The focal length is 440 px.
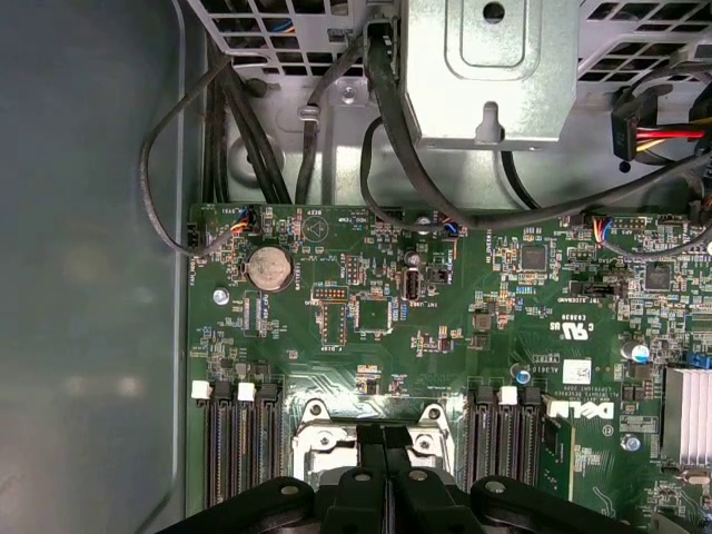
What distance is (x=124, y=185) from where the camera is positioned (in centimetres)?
15.8

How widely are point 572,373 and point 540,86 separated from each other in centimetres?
13.9

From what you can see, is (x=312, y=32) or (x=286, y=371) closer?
(x=312, y=32)

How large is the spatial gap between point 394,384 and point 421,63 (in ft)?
0.46

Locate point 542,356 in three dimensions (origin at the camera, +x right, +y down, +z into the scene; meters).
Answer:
(0.088, 0.039, 0.206)

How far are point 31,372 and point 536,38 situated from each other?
0.541 feet

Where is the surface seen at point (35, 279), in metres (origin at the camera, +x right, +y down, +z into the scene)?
(-0.086, 0.002, 0.116)

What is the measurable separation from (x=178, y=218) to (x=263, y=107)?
7.3 cm

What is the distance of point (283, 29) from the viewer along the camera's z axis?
169 mm

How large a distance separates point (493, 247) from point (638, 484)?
0.433 ft

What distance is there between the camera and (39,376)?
0.388 feet

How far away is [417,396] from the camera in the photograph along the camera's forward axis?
0.21m

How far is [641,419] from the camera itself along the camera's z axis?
205mm

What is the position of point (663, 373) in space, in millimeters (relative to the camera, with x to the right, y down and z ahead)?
(144, 47, 204)

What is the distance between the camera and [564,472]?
17.9cm

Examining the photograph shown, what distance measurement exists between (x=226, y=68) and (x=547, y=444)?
0.736 ft

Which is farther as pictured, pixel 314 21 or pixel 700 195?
pixel 700 195

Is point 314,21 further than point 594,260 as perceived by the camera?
No

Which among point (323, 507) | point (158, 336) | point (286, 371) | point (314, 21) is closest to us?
point (323, 507)

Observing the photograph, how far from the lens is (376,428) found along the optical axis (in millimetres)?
152

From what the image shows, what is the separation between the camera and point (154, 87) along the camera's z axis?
176 mm

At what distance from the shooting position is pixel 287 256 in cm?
20.2

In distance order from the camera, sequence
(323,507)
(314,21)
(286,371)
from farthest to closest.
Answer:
(286,371) > (314,21) > (323,507)
